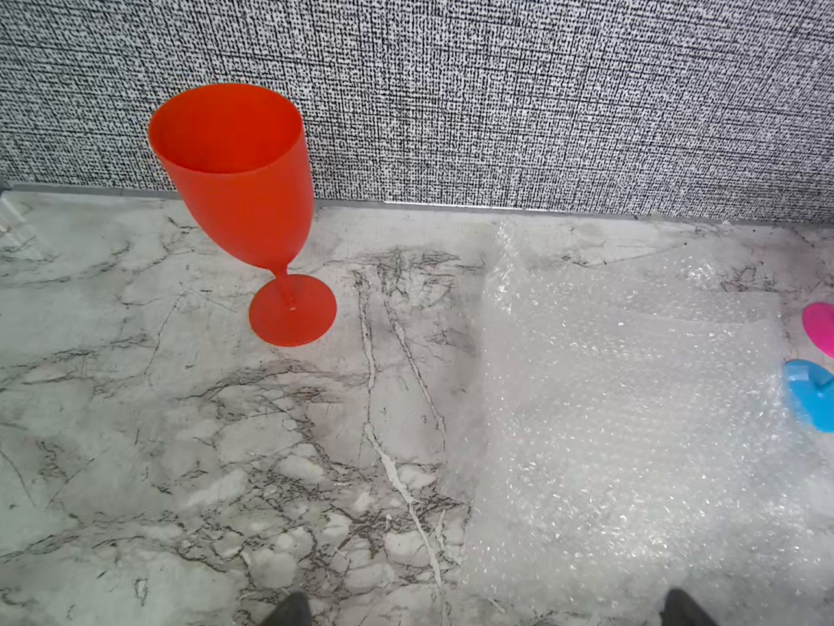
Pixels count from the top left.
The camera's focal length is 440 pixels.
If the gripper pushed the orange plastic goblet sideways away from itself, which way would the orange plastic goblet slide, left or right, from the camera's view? left
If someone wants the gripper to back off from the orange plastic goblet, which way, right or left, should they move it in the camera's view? right
